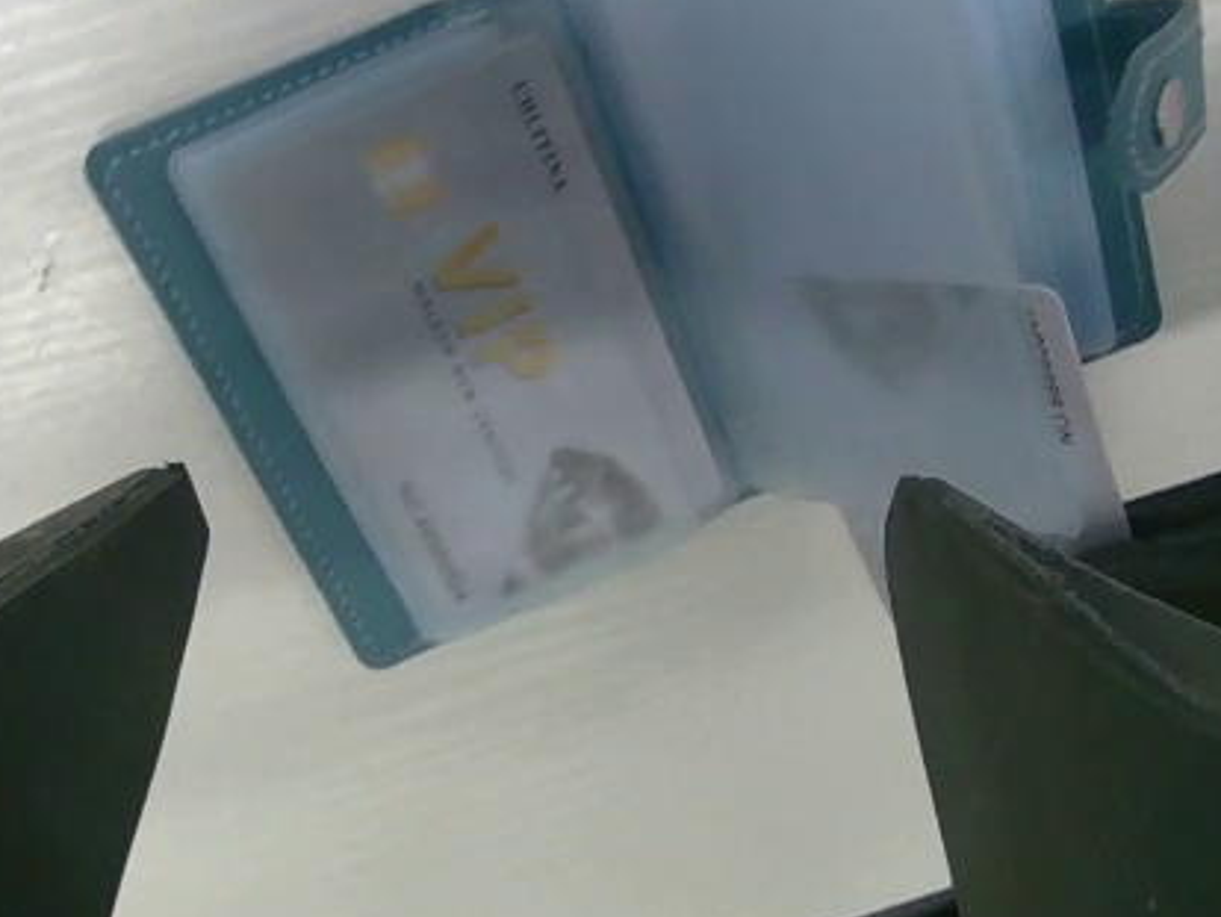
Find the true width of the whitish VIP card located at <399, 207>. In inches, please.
2.3 inches
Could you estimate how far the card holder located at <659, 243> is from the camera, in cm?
20.7 centimeters
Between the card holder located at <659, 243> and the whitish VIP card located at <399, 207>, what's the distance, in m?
0.042 meters
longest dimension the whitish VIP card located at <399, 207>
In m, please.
0.092 meters
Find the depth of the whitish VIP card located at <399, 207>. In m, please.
0.195 meters
